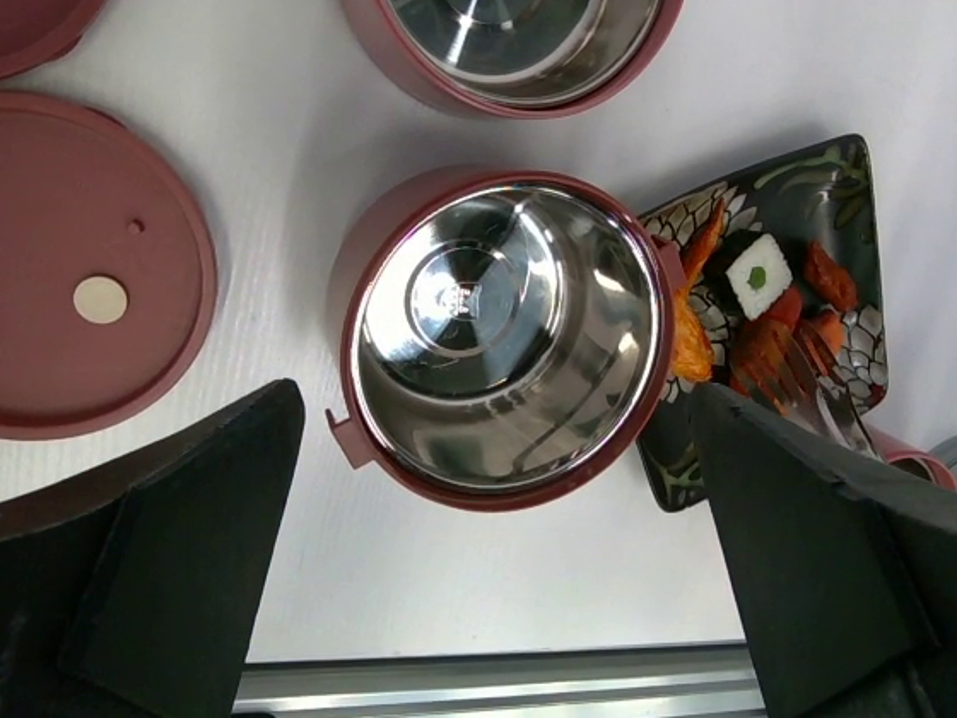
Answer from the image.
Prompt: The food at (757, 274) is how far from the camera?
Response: 38.1 cm

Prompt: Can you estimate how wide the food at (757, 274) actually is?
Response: 3.7 cm

